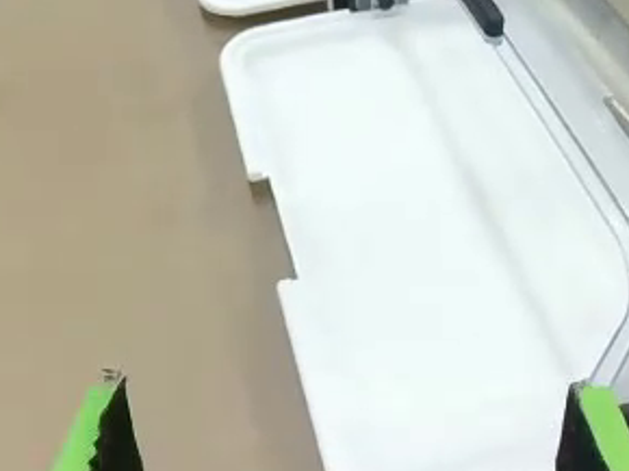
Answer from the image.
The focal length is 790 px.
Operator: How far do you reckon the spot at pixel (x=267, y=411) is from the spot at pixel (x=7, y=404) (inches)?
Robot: It's about 7.1 in.
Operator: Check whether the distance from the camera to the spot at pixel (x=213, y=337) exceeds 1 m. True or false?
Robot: False.
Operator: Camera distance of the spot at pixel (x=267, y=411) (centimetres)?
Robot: Its depth is about 49.0 cm.
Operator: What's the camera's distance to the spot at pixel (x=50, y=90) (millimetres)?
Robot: Close to 701 mm.
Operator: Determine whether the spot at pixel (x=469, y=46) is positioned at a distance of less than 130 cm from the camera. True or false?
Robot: True.
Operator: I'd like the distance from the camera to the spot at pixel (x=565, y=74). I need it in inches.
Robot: Its depth is about 14.8 in.
